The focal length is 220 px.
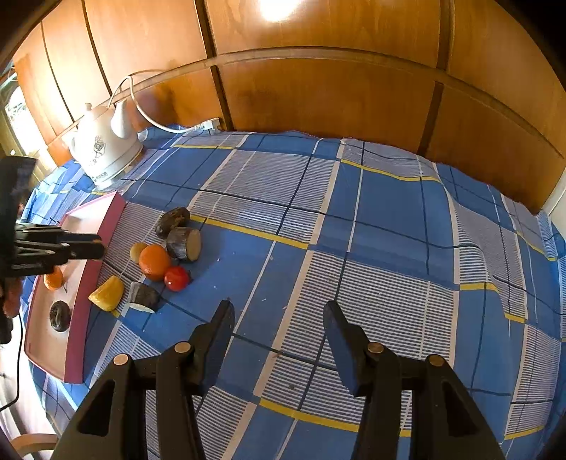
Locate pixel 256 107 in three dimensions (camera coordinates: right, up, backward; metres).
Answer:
(-0.042, 0.270, -0.356)

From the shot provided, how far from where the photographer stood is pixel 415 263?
20.2cm

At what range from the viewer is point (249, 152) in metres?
0.34

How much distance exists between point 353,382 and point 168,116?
0.60 meters

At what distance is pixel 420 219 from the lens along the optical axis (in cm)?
23.1

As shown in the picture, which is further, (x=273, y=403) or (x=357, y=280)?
(x=357, y=280)

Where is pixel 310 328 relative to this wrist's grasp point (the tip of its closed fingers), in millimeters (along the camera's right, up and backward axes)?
(27, -36, -53)

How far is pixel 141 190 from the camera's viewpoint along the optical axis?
0.32 meters

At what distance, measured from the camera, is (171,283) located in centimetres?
20.1

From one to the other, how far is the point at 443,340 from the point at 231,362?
0.21 m

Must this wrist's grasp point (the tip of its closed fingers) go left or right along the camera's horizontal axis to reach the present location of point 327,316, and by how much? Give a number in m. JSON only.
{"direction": "right", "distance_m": 0.024}

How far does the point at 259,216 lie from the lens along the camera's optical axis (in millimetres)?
258

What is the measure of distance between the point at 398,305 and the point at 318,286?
82 mm

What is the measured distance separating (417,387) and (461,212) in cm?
26.9

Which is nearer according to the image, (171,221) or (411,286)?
(411,286)

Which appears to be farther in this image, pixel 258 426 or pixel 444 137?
pixel 444 137

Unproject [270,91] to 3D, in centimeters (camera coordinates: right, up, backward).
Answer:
(-1.4, 28.1, -32.1)

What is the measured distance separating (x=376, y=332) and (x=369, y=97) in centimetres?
34.2

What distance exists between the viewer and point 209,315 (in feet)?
0.65

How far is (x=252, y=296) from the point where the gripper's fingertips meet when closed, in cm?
8.1

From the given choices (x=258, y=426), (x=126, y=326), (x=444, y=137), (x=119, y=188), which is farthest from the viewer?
(x=119, y=188)

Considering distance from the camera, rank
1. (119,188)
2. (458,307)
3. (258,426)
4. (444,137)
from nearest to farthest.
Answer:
(258,426), (458,307), (444,137), (119,188)

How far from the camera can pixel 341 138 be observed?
0.34 metres

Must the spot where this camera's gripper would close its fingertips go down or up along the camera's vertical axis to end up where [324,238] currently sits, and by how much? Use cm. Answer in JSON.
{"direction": "up", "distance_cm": 4.6}

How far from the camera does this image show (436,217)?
0.22 meters

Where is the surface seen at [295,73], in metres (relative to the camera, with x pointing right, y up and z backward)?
(0.028, 0.290, -0.278)

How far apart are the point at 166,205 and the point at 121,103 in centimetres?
25.7
